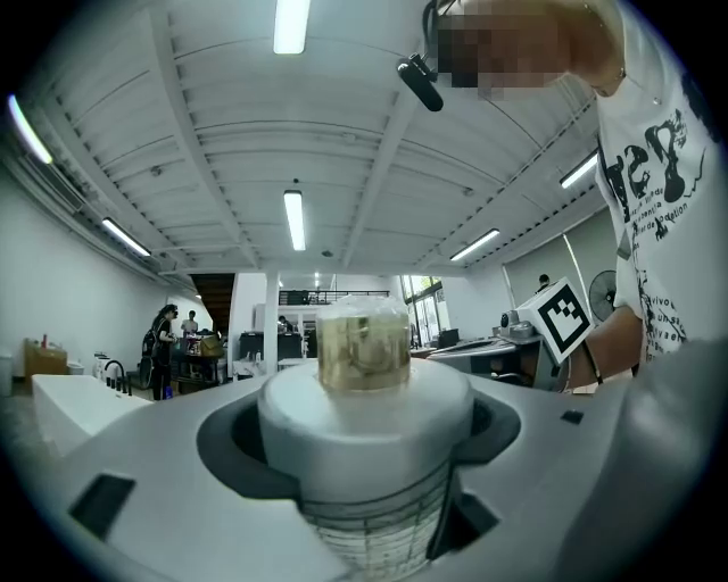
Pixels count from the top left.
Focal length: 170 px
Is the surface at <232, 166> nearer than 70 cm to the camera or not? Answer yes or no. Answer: no
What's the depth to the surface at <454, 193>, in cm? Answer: Roughly 225.9 cm from the viewpoint.
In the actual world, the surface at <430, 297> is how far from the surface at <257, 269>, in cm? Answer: My estimate is 724.8 cm.
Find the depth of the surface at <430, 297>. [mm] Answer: 7989 mm.
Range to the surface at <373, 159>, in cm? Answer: 171.8 cm or so.
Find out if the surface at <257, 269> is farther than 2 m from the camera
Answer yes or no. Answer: yes
